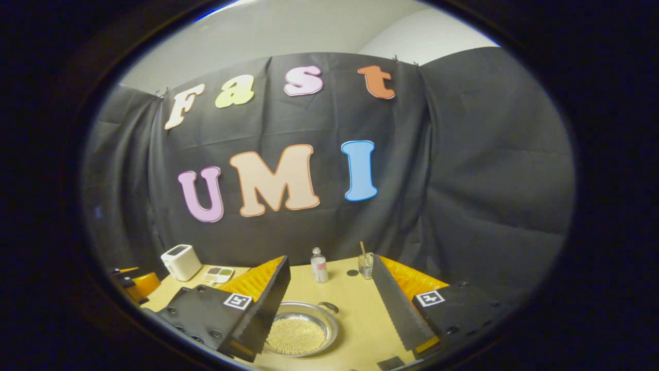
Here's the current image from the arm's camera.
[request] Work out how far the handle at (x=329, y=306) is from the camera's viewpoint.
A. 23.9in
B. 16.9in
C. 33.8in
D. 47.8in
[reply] B
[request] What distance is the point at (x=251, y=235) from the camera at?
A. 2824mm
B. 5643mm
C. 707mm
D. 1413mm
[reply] C
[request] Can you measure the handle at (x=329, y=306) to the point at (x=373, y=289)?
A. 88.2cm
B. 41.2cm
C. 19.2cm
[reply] C
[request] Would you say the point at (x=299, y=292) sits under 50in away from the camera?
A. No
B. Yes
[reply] B
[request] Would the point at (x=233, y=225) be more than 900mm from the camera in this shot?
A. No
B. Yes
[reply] A
